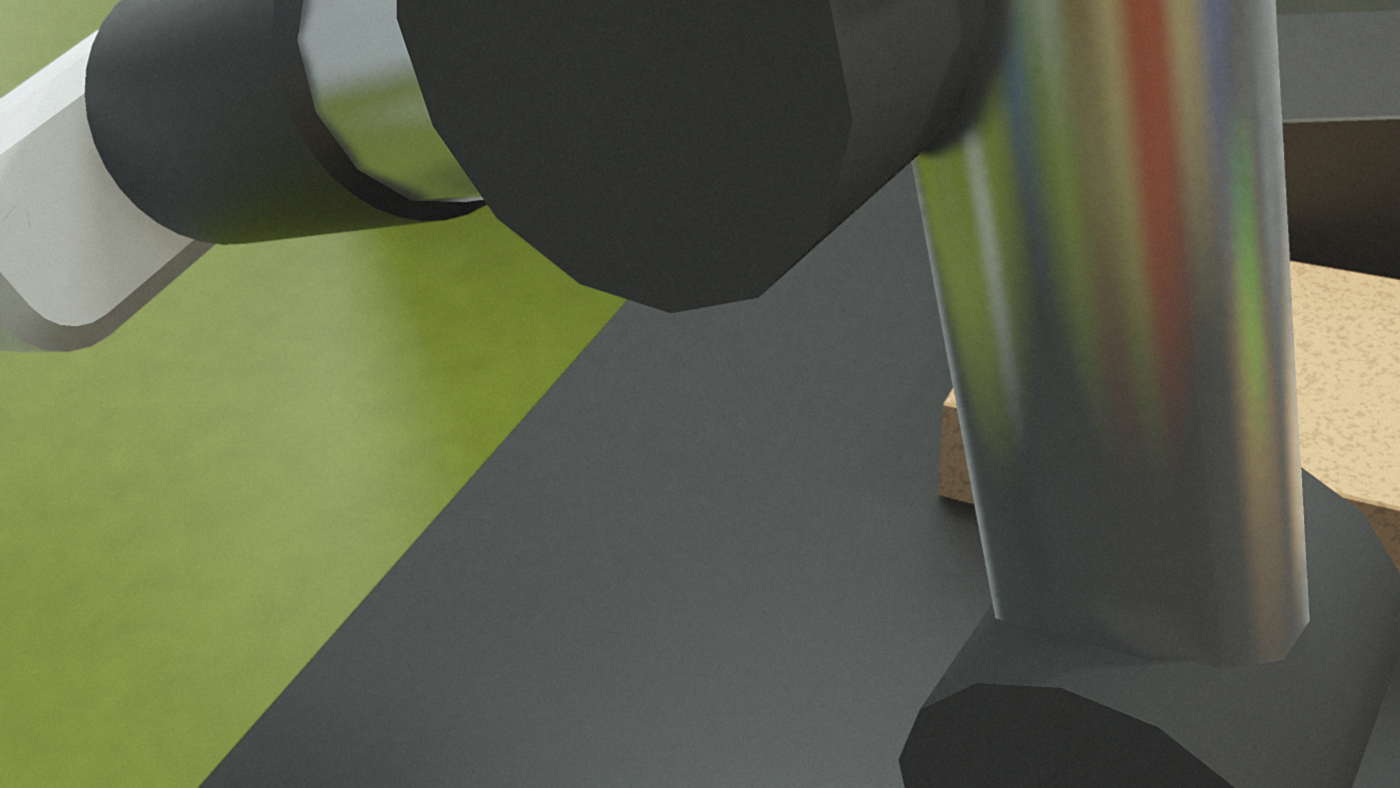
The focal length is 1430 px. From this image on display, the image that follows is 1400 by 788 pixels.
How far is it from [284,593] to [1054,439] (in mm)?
1346

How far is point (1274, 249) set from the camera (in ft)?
0.592

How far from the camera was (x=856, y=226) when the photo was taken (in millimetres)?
597

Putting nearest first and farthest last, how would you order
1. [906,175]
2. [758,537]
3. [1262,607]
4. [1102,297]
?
[1102,297] → [1262,607] → [758,537] → [906,175]

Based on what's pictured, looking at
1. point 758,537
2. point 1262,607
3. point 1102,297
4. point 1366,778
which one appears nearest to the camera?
point 1102,297

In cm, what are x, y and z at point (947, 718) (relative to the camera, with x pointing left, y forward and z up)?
(-3.7, 21.4, -4.9)

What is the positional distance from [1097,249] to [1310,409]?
0.922 feet

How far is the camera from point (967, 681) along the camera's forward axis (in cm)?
21.0

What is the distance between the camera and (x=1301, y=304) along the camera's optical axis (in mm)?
464

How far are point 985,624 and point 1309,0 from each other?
2.666 ft

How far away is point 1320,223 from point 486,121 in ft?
1.336

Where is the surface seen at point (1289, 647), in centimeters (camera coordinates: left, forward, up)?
(-8.5, 20.7, -3.7)

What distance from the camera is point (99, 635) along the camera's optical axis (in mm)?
1401

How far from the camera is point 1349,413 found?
1.365 ft

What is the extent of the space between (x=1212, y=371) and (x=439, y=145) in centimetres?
10.8

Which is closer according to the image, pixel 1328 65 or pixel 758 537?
pixel 758 537

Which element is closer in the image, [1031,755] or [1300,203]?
[1031,755]

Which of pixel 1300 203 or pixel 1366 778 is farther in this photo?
pixel 1300 203

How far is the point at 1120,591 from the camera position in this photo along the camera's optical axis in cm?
19.6

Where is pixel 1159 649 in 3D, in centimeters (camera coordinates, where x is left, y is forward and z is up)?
(-6.4, 19.9, -3.6)

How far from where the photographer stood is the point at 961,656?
0.222 meters

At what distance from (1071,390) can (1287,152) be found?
1.129 ft

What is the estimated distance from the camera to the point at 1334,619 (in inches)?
8.51
